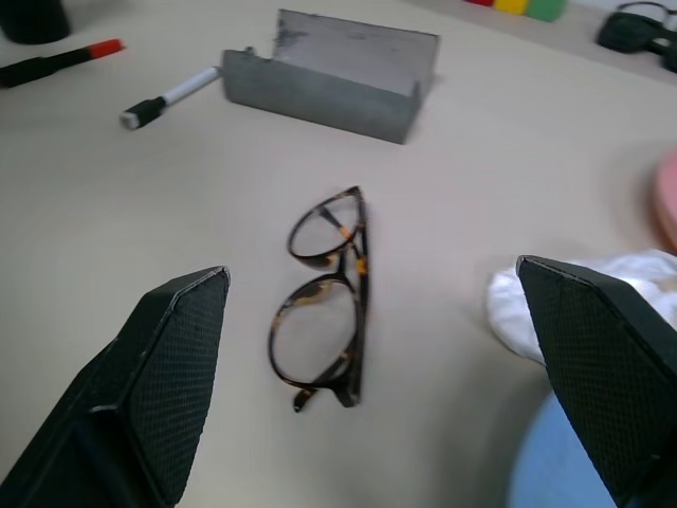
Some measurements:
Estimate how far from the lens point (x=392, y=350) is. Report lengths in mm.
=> Somewhere near 201 millimeters.
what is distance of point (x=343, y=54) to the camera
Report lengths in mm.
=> Around 383 millimeters.
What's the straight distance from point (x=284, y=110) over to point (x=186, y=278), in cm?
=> Close to 27.6 centimeters.
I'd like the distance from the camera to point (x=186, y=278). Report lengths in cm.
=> Estimated at 8.7 centimeters.
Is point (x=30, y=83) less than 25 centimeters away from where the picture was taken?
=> No.
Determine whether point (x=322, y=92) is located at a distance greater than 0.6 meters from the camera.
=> No.
